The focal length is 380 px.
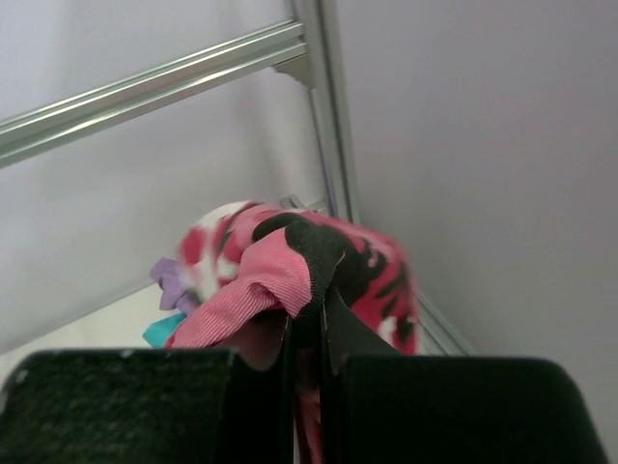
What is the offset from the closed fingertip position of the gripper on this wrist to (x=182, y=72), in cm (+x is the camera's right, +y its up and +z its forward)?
(-12.2, 16.9, 20.4)

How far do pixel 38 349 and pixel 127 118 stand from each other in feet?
2.225

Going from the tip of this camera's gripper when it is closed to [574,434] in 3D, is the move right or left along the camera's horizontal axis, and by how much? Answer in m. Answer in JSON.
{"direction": "right", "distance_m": 0.023}

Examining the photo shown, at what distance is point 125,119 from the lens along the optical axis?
35.6 cm

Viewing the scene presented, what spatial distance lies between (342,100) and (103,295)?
70.6 centimetres

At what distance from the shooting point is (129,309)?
810 millimetres

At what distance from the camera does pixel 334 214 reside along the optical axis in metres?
0.578

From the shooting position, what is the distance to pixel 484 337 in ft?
1.908

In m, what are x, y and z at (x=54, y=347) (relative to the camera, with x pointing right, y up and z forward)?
(-0.536, -0.234, 0.773)

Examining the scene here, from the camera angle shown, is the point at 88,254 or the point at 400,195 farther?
the point at 88,254

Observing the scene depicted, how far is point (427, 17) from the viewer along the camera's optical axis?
39.6 cm

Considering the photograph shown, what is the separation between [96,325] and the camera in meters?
0.795

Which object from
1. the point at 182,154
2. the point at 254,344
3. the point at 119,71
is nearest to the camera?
the point at 254,344

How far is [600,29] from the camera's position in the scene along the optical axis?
0.844 feet

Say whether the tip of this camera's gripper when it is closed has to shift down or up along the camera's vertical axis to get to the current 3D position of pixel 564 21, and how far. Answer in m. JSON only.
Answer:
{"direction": "up", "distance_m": 0.173}

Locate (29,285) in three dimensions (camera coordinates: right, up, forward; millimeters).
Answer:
(-565, -102, 743)

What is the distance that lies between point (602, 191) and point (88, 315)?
91.3 cm

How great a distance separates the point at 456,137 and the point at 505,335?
0.287m

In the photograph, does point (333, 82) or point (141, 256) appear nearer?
point (333, 82)

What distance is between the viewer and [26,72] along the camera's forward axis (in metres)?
0.548

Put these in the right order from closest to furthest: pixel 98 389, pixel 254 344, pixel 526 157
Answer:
pixel 98 389 < pixel 254 344 < pixel 526 157

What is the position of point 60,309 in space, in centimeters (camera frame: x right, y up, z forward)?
(-54.8, -16.3, 80.9)

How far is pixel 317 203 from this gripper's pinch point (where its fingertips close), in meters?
0.816

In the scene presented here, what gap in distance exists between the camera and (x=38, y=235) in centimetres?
69.3

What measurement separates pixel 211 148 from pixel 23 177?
32.0 cm

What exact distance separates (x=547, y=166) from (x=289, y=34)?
27.7 centimetres

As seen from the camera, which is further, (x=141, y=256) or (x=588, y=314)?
(x=141, y=256)
